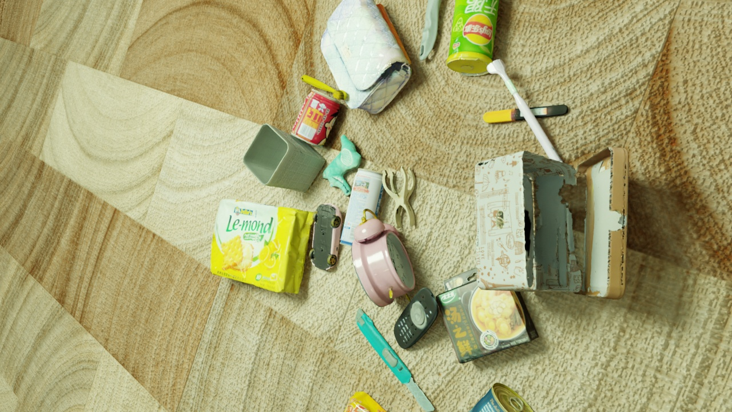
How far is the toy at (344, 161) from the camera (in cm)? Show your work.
Endpoints: (352, 142), (331, 186)
True size ≈ 8.9 cm
Size in the image = √((352 − 331)² + (186 − 142)²) = 49 px
Focal length ≈ 520 px
Depth = focal length × true size ÷ size in the image = 520 × 8.9 ÷ 49 = 94.4 cm
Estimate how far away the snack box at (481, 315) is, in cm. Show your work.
Endpoints: (471, 269), (501, 350)
True size ≈ 12.6 cm
Size in the image = √((501 − 471)² + (350 − 269)²) = 86 px
Depth = focal length × true size ÷ size in the image = 520 × 12.6 ÷ 86 = 76.2 cm
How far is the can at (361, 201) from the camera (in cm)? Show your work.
Endpoints: (368, 170), (350, 245)
True size ≈ 13.3 cm
Size in the image = √((368 − 350)² + (245 − 170)²) = 77 px
Depth = focal length × true size ÷ size in the image = 520 × 13.3 ÷ 77 = 89.8 cm
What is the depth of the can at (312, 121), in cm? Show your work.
Endpoints: (326, 96), (305, 142)
True size ≈ 9.4 cm
Size in the image = √((326 − 305)² + (142 − 96)²) = 51 px
Depth = focal length × true size ÷ size in the image = 520 × 9.4 ÷ 51 = 95.8 cm
